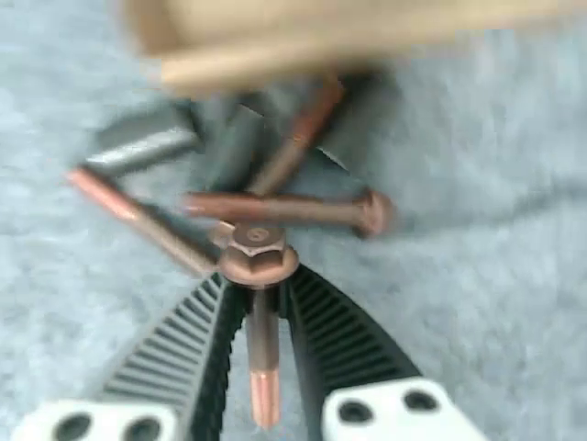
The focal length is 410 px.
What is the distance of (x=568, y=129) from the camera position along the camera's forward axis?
0.147 meters

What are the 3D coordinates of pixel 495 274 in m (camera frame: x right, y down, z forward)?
(0.076, 0.018, 0.156)

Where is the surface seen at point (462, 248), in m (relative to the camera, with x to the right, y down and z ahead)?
(0.063, 0.008, 0.155)

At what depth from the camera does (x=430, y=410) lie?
74 millimetres

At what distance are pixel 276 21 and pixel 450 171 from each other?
0.276 ft

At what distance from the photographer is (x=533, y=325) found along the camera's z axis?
159mm

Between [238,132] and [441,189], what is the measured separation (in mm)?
77

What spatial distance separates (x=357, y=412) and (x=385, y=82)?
0.373 ft

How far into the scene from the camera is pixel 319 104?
0.501ft

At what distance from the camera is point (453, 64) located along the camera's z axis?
0.475 feet

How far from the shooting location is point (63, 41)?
0.522 feet

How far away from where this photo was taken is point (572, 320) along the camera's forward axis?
0.157 metres

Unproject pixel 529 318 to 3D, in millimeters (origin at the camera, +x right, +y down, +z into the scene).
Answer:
(90, 35, 158)

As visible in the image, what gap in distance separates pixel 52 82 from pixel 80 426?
140 millimetres

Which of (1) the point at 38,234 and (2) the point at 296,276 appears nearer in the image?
(2) the point at 296,276

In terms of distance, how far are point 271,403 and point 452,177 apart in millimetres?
103

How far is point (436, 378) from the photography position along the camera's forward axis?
16.3 cm

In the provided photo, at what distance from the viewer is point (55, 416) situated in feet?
0.229

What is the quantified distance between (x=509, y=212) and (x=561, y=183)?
2.1 cm

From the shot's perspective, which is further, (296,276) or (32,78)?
(32,78)
